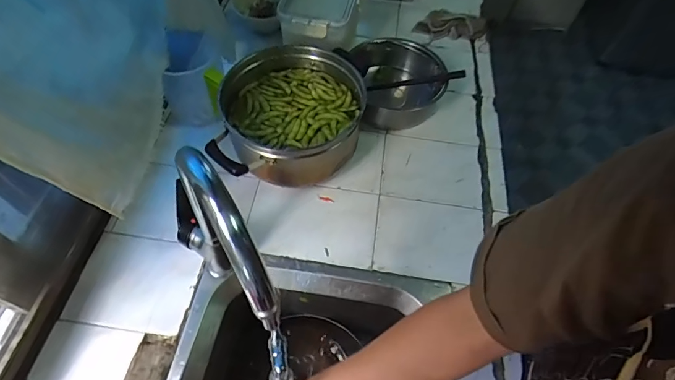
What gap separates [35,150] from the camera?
1.485 ft

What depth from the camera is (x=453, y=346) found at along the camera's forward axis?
0.397 metres

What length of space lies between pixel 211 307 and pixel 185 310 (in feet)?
0.139

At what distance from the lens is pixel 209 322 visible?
0.607 m

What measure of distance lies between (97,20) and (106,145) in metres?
0.169

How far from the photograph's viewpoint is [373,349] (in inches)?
17.23

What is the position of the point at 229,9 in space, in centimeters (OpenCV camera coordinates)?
(-23.9, -39.9, 88.9)

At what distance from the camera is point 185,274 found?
64.4 centimetres

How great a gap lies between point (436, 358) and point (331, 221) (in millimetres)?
342

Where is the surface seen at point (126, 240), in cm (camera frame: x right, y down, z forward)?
(-35.4, 8.4, 67.3)

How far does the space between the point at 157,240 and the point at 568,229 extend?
0.603 meters

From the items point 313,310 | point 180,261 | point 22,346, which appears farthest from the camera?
point 313,310

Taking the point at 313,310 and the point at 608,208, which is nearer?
the point at 608,208

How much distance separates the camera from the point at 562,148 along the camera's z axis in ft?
5.878

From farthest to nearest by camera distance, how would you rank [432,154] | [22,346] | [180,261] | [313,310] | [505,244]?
[432,154], [313,310], [180,261], [22,346], [505,244]

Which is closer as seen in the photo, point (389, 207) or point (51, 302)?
point (51, 302)

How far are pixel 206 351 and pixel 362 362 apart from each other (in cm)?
28.2

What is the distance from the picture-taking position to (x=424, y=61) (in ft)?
2.888

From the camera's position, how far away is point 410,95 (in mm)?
806

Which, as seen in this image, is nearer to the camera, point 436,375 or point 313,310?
point 436,375

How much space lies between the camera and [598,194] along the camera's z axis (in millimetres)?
290

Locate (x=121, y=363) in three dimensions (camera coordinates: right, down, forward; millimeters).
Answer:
(-309, 248, 575)

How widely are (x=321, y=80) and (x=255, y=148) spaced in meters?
0.221
